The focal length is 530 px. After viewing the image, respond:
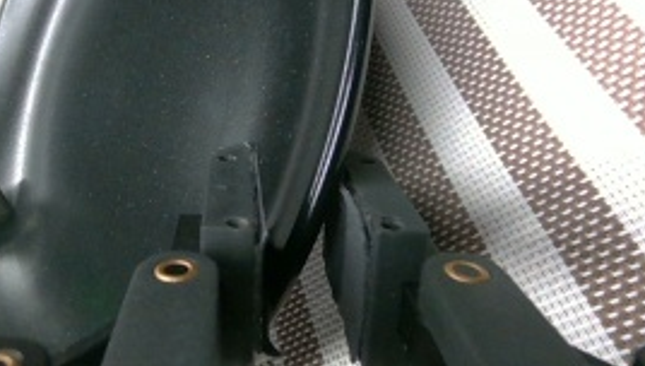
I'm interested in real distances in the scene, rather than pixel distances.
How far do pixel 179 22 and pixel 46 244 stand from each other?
101 mm

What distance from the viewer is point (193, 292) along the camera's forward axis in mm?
65

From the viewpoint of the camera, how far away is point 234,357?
0.08 meters

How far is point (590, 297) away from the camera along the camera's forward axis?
0.10m

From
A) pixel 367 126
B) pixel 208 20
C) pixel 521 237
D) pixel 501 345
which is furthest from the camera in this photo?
pixel 208 20

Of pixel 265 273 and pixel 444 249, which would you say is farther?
pixel 444 249

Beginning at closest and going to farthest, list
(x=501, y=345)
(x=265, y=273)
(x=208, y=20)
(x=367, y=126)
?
(x=501, y=345), (x=265, y=273), (x=367, y=126), (x=208, y=20)

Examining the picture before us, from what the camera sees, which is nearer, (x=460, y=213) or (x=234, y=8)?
(x=460, y=213)

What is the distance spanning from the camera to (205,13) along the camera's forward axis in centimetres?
16.1

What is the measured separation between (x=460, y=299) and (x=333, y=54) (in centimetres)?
4.4

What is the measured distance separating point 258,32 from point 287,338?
79 millimetres

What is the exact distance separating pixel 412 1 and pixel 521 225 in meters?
0.07

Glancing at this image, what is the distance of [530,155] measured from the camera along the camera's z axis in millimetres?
113

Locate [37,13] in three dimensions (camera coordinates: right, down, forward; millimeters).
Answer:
(-129, -77, 217)

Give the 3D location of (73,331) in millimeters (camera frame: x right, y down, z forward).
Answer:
(-83, 50, 168)

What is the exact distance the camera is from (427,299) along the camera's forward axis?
0.227ft

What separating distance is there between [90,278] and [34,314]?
0.03 meters

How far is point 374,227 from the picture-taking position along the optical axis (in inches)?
2.87

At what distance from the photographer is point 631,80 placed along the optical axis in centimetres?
10.6

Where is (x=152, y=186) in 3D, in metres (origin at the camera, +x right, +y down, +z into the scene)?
(-0.054, 0.001, 0.162)

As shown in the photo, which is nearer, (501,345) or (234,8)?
(501,345)

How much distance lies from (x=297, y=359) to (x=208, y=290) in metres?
0.07

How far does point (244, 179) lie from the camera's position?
87 millimetres
